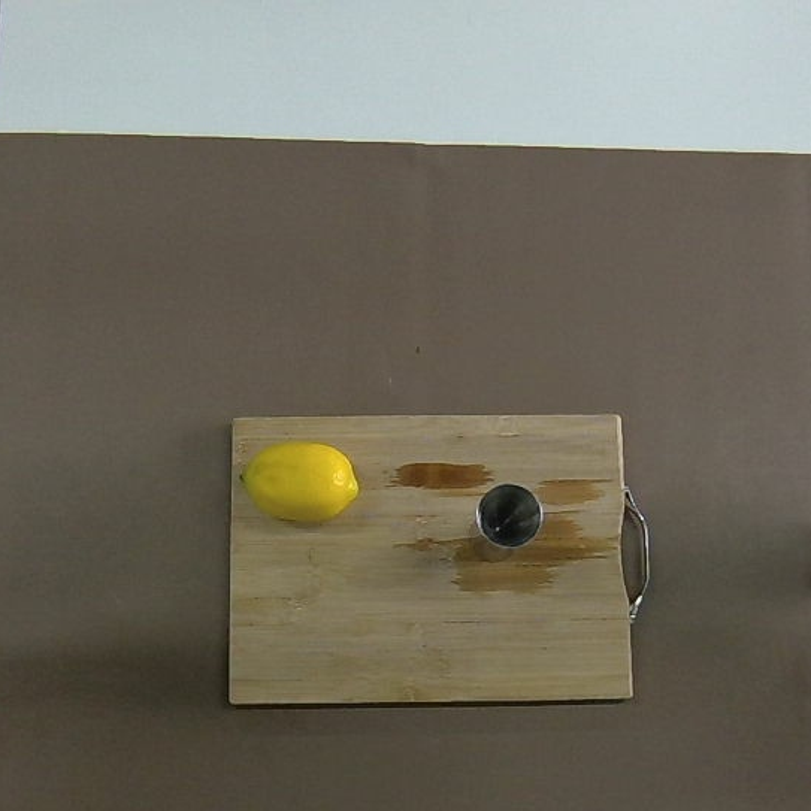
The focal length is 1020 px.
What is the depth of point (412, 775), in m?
0.85
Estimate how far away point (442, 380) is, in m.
0.90
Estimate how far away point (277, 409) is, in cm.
89.1
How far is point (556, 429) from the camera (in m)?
0.88
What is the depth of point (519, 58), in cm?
95.0
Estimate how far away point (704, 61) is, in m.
0.95
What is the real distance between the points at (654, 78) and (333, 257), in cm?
34.3
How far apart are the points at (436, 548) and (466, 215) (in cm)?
30.9
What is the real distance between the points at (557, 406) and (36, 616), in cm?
48.1
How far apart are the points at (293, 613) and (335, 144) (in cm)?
42.9
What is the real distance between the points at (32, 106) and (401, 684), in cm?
62.1
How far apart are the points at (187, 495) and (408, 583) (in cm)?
20.9
